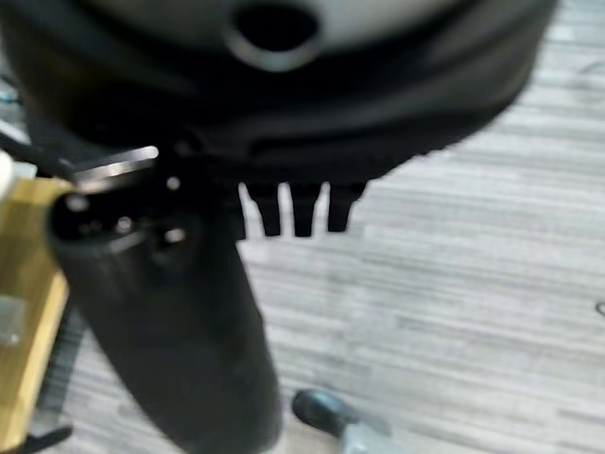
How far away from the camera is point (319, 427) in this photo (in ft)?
1.773

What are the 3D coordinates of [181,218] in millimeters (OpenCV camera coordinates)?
(-27, -4, 63)

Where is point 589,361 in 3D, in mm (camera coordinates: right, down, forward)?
(515, 229, 499)

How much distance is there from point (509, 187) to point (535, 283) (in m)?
0.202

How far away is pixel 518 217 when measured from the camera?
58.6 centimetres

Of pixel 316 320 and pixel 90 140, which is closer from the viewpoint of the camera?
pixel 90 140

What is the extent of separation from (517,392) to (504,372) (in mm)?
38

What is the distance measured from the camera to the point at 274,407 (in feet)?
0.333

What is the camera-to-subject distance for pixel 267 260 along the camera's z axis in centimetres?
65.5

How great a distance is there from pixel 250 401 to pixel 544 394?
2.138 ft

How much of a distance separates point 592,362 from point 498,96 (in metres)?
0.705

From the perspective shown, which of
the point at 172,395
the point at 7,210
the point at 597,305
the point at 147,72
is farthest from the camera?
the point at 7,210

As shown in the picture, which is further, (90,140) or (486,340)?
(486,340)

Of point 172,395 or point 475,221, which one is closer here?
point 172,395

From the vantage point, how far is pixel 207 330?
72 millimetres

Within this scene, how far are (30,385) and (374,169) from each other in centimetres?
78.1

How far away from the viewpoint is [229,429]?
0.306ft

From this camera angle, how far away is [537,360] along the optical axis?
0.514m

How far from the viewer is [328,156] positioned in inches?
2.40

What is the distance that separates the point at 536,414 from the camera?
495 millimetres

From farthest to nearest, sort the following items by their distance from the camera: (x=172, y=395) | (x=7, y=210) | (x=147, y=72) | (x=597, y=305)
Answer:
(x=7, y=210)
(x=597, y=305)
(x=172, y=395)
(x=147, y=72)

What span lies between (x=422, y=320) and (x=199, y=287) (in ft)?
1.923

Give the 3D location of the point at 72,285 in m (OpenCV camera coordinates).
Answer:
(-0.049, 0.011, 0.061)
